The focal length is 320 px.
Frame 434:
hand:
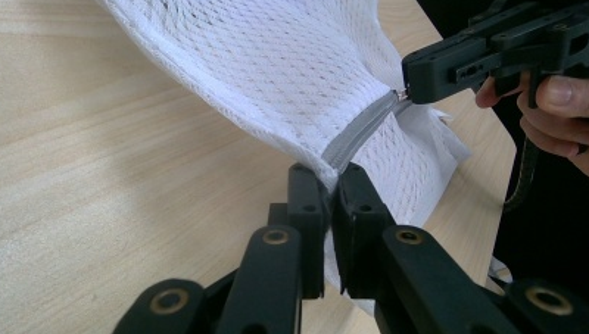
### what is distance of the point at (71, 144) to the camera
Its depth is about 4.8 inches.

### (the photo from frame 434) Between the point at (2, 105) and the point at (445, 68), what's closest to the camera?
The point at (2, 105) is closer.

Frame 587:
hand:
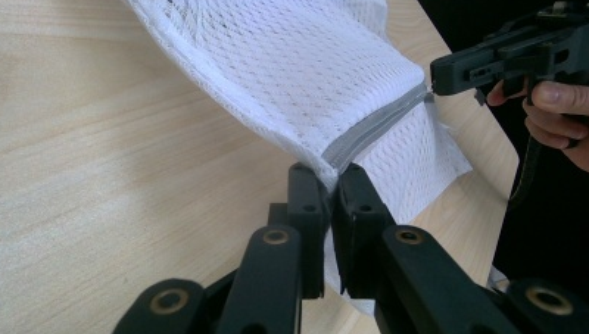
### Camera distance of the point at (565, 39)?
Depth: 8.1 inches.

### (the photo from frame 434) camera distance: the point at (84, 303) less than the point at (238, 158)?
Yes

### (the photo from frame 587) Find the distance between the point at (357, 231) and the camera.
Around 3.0 inches.

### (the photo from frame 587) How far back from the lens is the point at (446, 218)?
Estimated at 11.7 inches.

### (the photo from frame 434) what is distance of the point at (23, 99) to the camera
It's 4.6 inches away.

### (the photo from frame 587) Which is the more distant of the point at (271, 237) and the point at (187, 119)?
The point at (187, 119), I'd say.

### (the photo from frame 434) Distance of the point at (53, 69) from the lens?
The depth is 5.0 inches.

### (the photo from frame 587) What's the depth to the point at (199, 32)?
It's roughly 6.6 inches from the lens.

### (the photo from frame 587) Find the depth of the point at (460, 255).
Approximately 11.3 inches.

